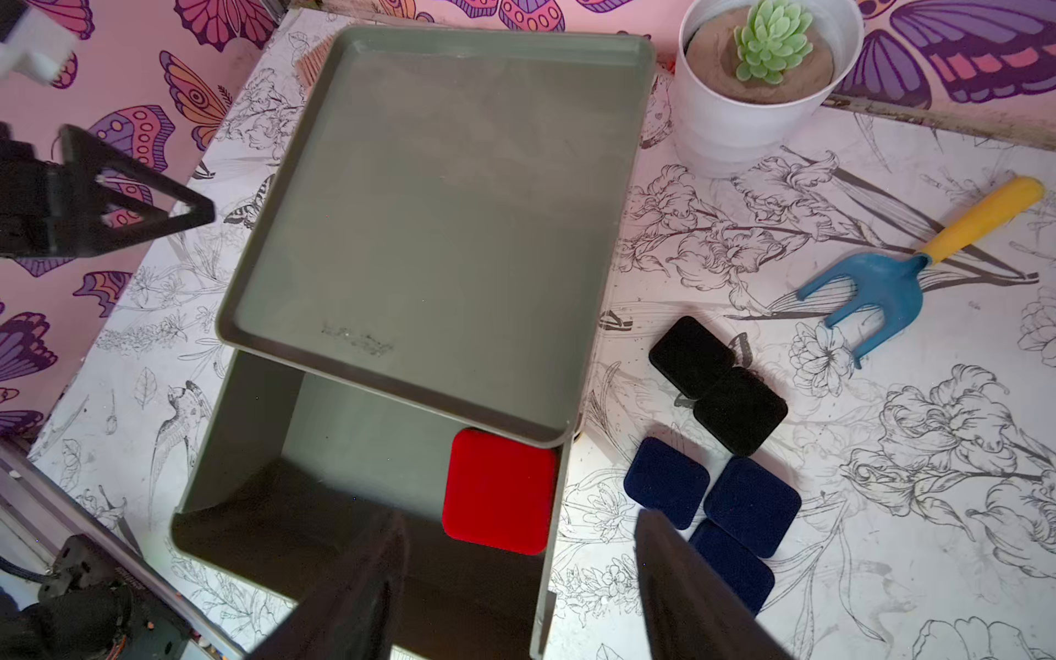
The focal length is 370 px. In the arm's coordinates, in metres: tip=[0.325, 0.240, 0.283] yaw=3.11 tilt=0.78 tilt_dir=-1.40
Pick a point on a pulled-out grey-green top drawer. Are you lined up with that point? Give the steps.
Pulled-out grey-green top drawer: at (366, 422)
Spot straight below the gripper: (555, 495)
Offset right in the picture ≈ -0.127 m
Offset up in the picture ≈ 0.033 m
Picture right, in the arm's axes = (cos(yaw), sin(yaw)) = (cos(3.11), sin(3.11)) = (-1.000, 0.032)
Picture up, in the arm's axes = (-sin(yaw), cos(yaw)) = (-0.032, -1.000)
Move = offset right * picture right + offset up * picture up = -0.127 * (-1.000, 0.032) + 0.033 * (-0.032, -1.000) = (0.126, -0.037) m
Target = tip + move = (0.325, 0.240) + (0.126, -0.037) = (0.451, 0.203) m
Distance to move = sqrt(0.126^2 + (-0.037)^2) = 0.131 m
Lined up (within 0.02 m)? 0.131 >= 0.02, so no
